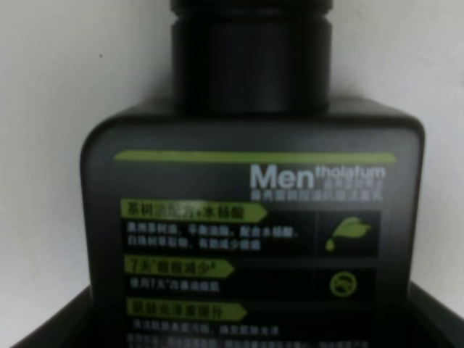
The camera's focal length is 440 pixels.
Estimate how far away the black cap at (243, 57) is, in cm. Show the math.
True size ≈ 2.9 cm
Opposite edges: (172, 57), (330, 57)
Size in the image = 330 - 172 = 158 px
Depth = focal length * true size / size in the image = 440 * 2.9 / 158 = 8.1 cm
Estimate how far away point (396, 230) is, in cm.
7.3
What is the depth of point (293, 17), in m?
0.076
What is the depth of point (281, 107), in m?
0.075
